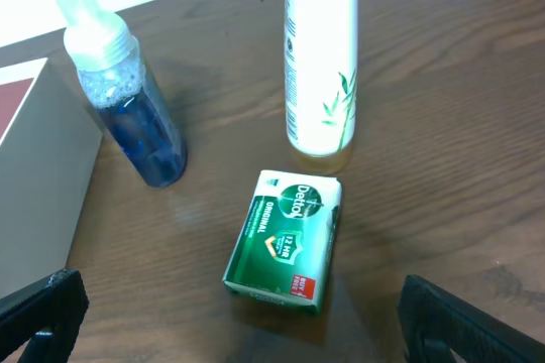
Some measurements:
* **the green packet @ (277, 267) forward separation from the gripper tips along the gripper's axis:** 8.1 cm
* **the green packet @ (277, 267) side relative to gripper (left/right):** right
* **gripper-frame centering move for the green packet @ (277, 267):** right 2.3 cm; down 5.5 cm
